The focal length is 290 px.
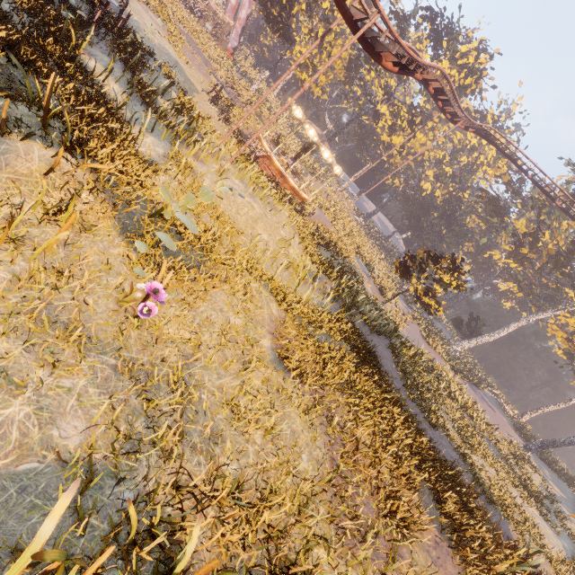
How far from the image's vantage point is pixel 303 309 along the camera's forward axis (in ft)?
34.3

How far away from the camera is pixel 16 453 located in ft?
8.91

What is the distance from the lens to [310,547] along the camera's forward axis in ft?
12.6

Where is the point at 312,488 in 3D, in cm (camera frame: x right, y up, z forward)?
(42, -342, 489)

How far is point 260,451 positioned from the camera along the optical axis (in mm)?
4617

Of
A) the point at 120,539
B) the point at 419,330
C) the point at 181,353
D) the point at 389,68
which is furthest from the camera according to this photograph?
the point at 419,330

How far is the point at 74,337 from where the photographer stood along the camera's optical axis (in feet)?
12.3

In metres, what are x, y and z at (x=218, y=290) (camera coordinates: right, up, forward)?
(-1.70, -0.08, 7.10)

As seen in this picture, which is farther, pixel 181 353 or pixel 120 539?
pixel 181 353

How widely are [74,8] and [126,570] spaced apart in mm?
19323

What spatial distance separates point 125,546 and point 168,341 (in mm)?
3164

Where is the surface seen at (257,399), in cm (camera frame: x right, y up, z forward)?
(-57, -211, 542)

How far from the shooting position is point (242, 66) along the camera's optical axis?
54.1 m

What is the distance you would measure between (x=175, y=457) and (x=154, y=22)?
30.4 meters

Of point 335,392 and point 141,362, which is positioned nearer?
point 141,362

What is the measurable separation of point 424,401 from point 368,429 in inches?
290

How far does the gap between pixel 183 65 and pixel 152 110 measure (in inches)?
498

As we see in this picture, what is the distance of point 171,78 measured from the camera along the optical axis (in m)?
17.2

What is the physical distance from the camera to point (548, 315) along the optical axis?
3916 cm

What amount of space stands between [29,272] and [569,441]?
35870mm

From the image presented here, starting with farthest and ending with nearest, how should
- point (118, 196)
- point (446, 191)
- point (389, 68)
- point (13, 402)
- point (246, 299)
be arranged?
point (446, 191)
point (389, 68)
point (246, 299)
point (118, 196)
point (13, 402)

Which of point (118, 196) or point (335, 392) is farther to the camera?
point (335, 392)

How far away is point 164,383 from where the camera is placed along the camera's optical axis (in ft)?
14.8
